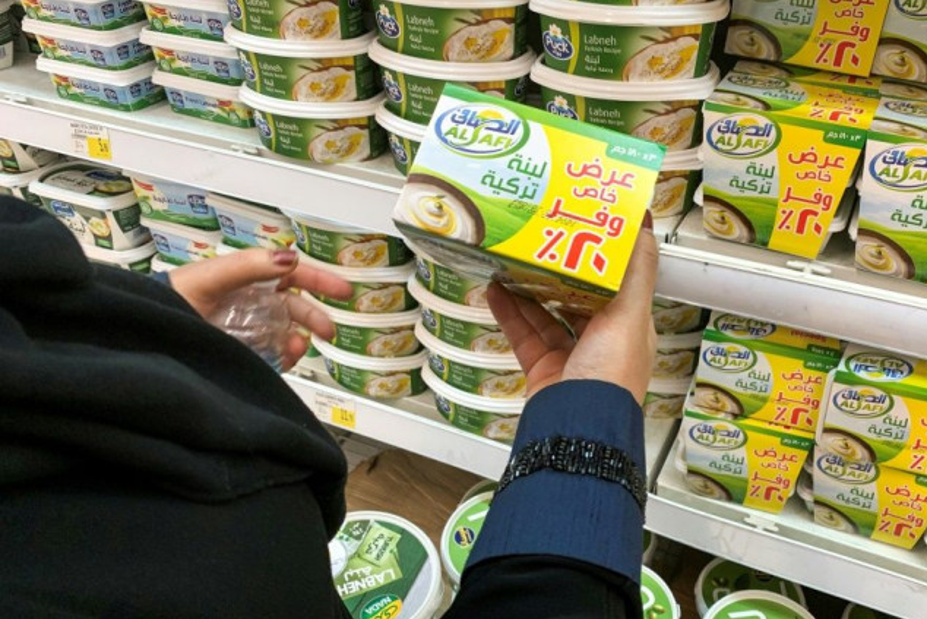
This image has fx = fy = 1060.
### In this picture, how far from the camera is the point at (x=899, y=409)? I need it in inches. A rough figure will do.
about 29in

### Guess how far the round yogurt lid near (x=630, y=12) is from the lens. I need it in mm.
about 693mm

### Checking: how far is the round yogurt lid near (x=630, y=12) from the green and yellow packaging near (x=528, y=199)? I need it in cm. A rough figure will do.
about 17cm

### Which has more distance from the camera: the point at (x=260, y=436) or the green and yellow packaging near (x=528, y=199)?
the green and yellow packaging near (x=528, y=199)

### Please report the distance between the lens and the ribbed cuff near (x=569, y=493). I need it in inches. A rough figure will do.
about 22in

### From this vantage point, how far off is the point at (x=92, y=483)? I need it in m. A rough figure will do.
about 0.39m

